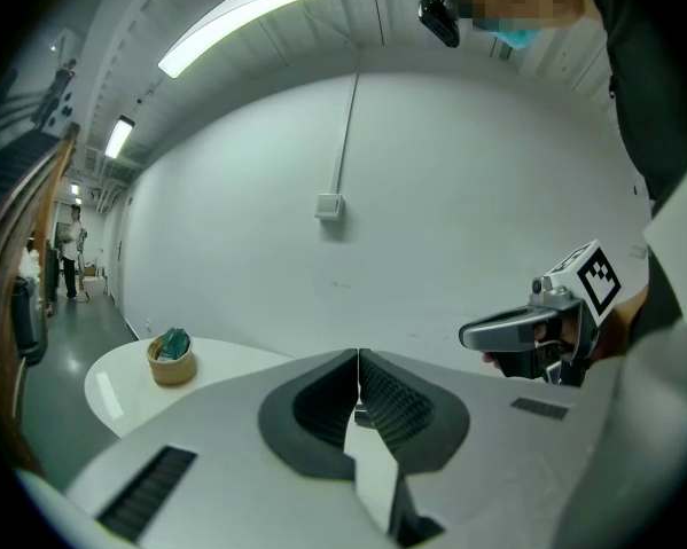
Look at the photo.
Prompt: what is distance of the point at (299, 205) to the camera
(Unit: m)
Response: 0.65 m

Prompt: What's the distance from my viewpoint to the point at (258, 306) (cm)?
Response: 68 cm

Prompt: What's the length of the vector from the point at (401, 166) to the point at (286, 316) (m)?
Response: 0.71 m

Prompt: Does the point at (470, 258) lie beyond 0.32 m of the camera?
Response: Yes

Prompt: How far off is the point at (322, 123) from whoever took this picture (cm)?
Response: 65 cm

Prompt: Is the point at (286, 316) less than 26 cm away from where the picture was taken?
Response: No

